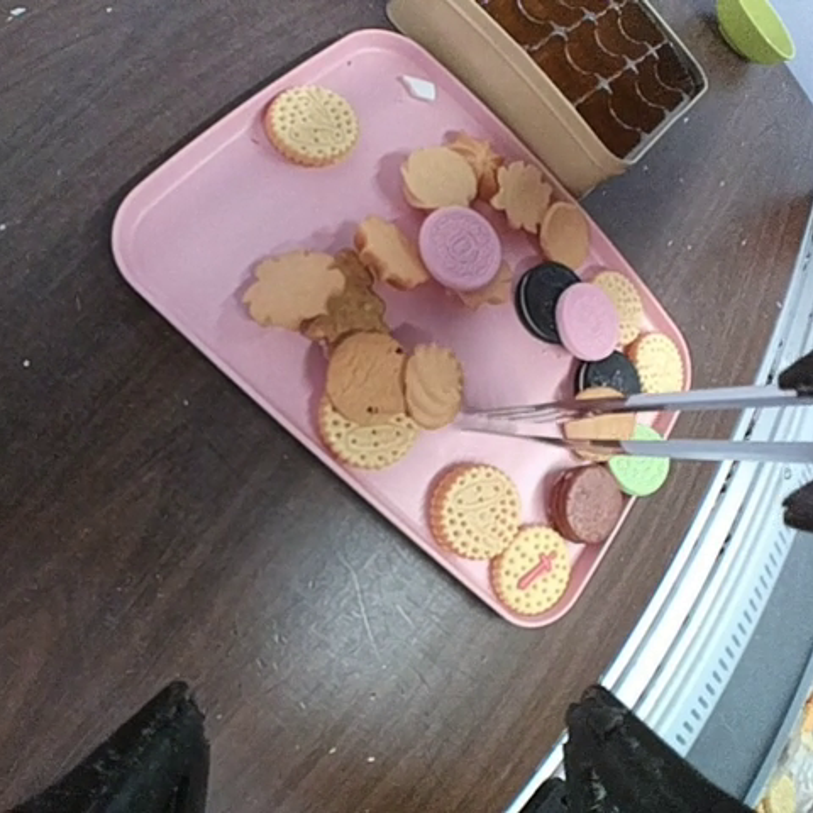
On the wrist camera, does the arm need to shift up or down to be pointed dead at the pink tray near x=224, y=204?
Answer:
up
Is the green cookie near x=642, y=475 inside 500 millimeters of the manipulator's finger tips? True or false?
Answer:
true
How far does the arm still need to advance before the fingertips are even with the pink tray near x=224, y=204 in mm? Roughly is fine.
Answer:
roughly 209 millimeters
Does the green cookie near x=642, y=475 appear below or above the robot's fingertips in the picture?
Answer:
above
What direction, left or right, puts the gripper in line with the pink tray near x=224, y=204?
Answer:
left
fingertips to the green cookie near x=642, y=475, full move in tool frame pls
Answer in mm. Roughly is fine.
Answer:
right by 150 millimeters, then down by 68 millimeters, then forward by 208 millimeters
